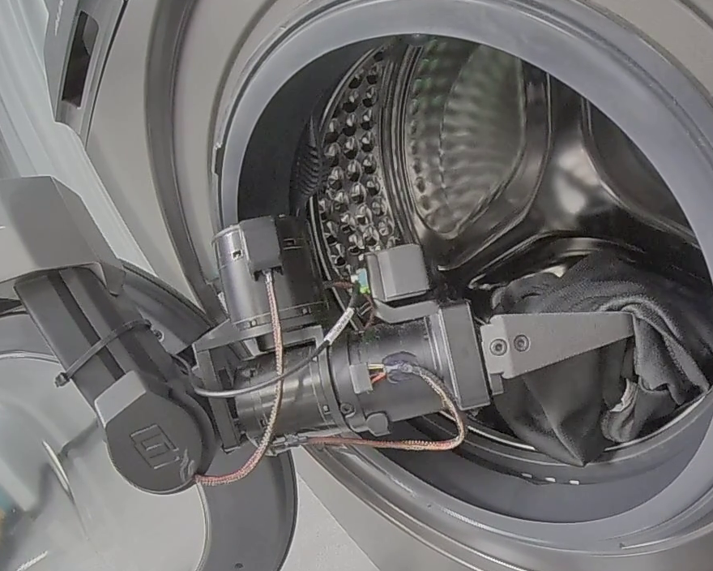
Operator: Please report the distance between the lens and the point at (180,305).
Robot: 13 inches
Operator: The point at (113,138) to the point at (133,88), how far?
Robot: 3 inches
Operator: Estimate how far from the lens the point at (133,88) is.
Robot: 11 inches
